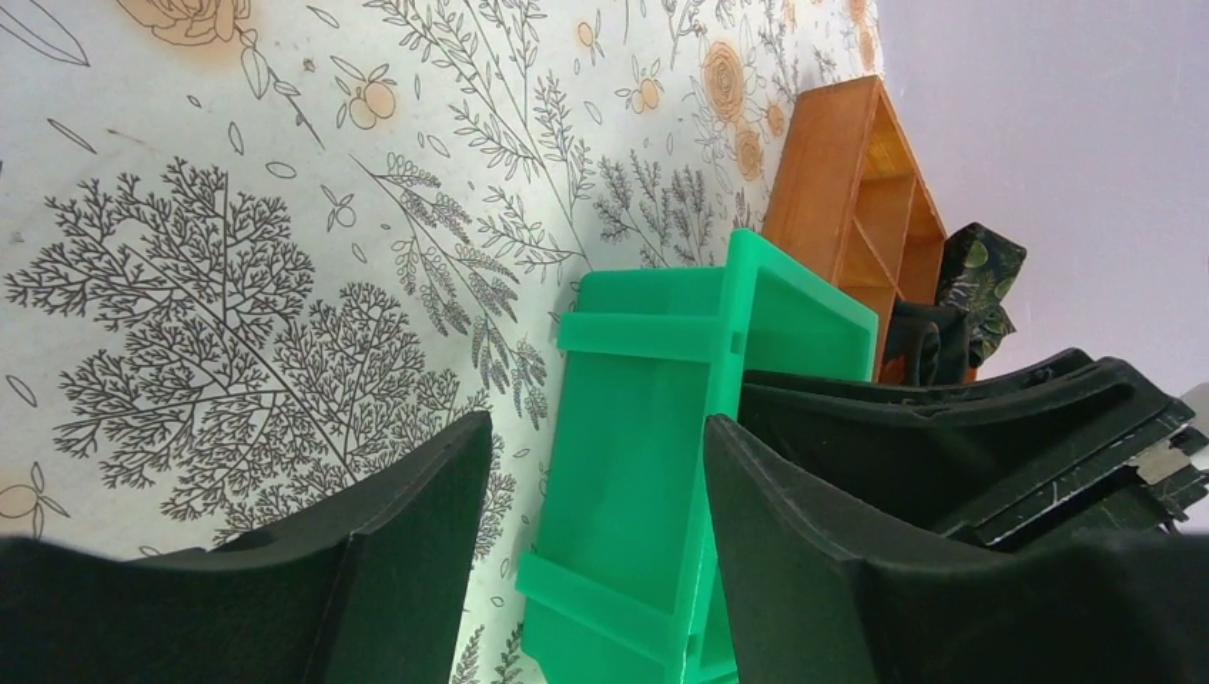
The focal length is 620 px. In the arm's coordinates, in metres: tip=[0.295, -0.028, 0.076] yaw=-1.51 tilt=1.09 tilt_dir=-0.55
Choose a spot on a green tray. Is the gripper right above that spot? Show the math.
Green tray: pixel (669, 328)
Spot straight below the gripper: (437, 397)
Offset right in the image ≈ 0.051 m
Offset up in the image ≈ 0.022 m
Image right, in the arm's axes = (cos(yaw), sin(yaw)) = (cos(-1.51), sin(-1.51)) = (0.061, -0.998)
Image up, in the arm's axes = (-sin(yaw), cos(yaw)) = (0.998, 0.061)
Move = offset right × image right + offset up × image up = 0.051 × (0.061, -0.998) + 0.022 × (0.998, 0.061) = (0.025, -0.050) m
New position = tip + move = (0.295, -0.028) + (0.025, -0.050) = (0.320, -0.078) m
Distance to move = √(0.025² + (-0.050)²) = 0.056 m
Lined up (within 0.02 m)? 0.056 ≥ 0.02, so no
